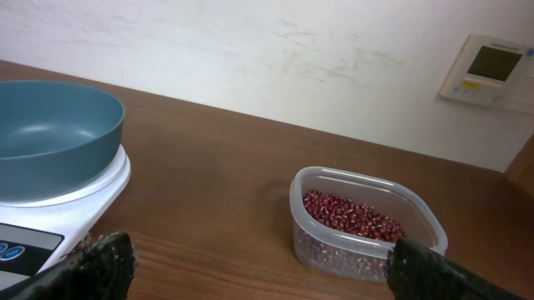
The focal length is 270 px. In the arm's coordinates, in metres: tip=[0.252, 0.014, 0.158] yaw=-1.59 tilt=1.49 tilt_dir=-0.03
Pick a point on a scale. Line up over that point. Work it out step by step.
Scale: at (45, 225)
Where the gripper would land: below the image
Offset right in the image ~ -0.181 m
Offset up in the image ~ 0.116 m
Image right, in the arm's axes = (cos(yaw), sin(yaw)) = (cos(-1.59), sin(-1.59)) = (-0.019, -1.000)
Image up, in the arm's axes = (-sin(yaw), cos(yaw)) = (1.000, -0.019)
Move = offset right * image right + offset up * image up = -0.181 * (-0.019, -1.000) + 0.116 * (1.000, -0.019) = (0.119, 0.179) m
Goal = tip + move = (0.252, 0.014) + (0.119, 0.179) = (0.371, 0.193) m
Length of the move = sqrt(0.119**2 + 0.179**2) = 0.215 m
Lined up already (within 0.02 m)? 0.215 >= 0.02, so no
